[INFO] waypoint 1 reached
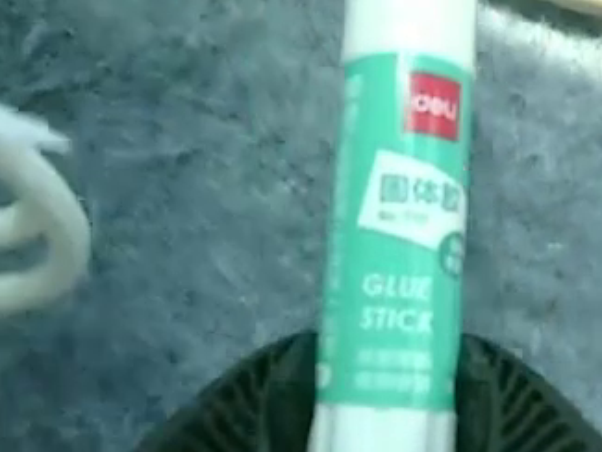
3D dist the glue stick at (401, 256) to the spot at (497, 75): 0.056 m
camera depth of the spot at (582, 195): 0.152 m
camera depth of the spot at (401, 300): 0.118 m
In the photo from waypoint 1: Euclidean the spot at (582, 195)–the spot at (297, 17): 0.065 m
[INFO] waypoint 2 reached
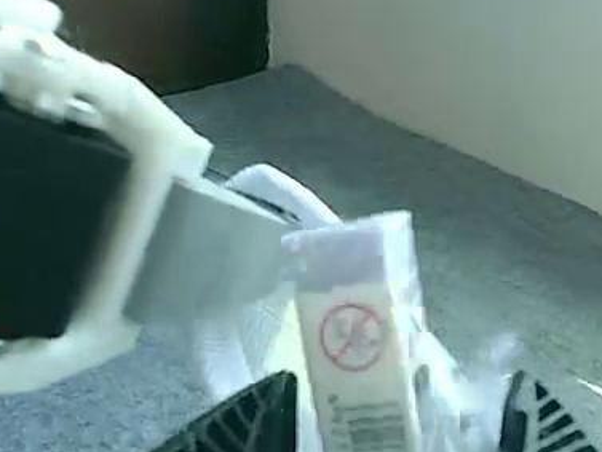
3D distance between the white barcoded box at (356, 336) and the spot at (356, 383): 0.008 m
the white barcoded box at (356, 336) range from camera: 0.109 m
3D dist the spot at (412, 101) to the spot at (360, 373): 0.548 m
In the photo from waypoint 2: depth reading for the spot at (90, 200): 0.109 m
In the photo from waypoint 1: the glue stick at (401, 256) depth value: 0.118 m
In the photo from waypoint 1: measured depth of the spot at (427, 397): 0.116 m
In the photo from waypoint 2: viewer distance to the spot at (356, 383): 0.110 m
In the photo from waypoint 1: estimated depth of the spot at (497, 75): 0.157 m
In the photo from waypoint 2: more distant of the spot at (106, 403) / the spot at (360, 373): the spot at (106, 403)
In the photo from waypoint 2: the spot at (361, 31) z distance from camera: 0.656 m
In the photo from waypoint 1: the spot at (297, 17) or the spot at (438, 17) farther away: the spot at (297, 17)
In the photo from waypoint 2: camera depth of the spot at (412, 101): 0.634 m
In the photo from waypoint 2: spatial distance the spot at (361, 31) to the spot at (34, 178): 0.584 m
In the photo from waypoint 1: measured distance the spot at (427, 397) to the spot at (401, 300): 0.014 m
